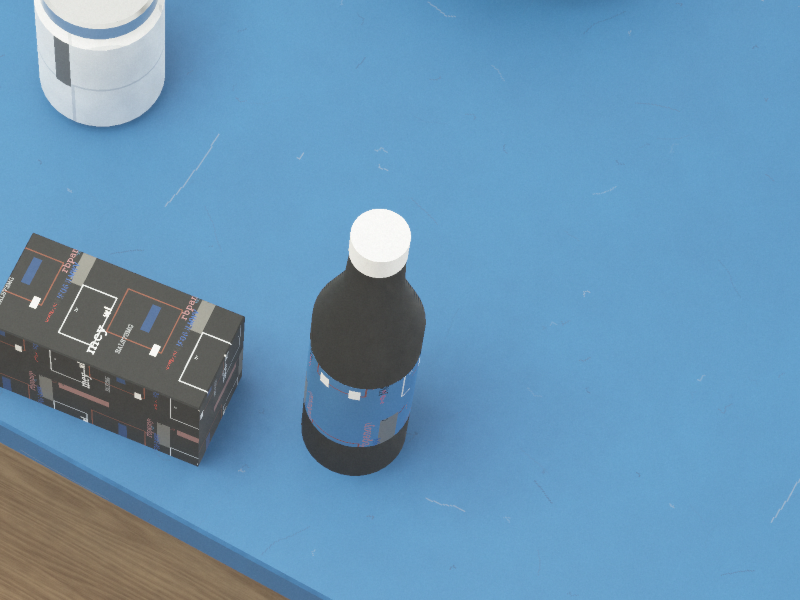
The box seen at (118, 349) and the bottle seen at (364, 352) sit about 0.15 m from each other.
The range from the camera to the box seen at (118, 349) is 1.55 m.
Straight-line distance, the point at (49, 402) to the point at (145, 486): 0.07 m.
The segment joining the point at (126, 40) and the point at (168, 323) has a length of 0.17 m.
Measured in 3D, the distance from the point at (114, 260) to the point at (350, 7) is 0.23 m.
The camera sees the bottle seen at (364, 352) at a depth of 1.48 m.
